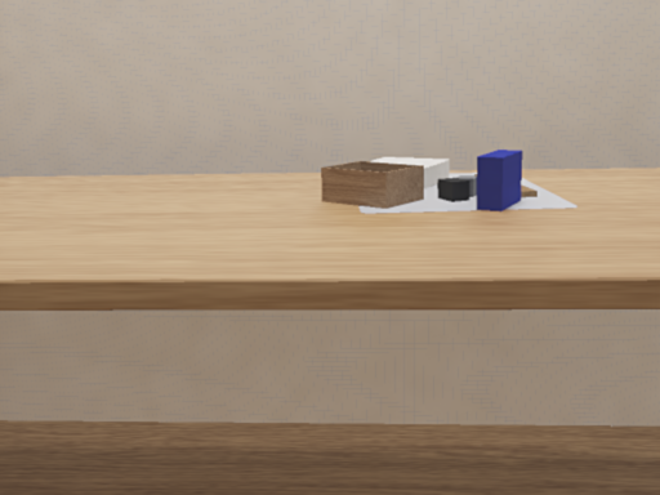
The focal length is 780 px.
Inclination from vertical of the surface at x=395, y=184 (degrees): 0
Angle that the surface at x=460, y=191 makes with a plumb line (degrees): 0
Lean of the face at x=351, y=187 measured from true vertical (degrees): 0
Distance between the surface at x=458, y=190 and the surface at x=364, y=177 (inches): 5
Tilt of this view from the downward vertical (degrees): 77
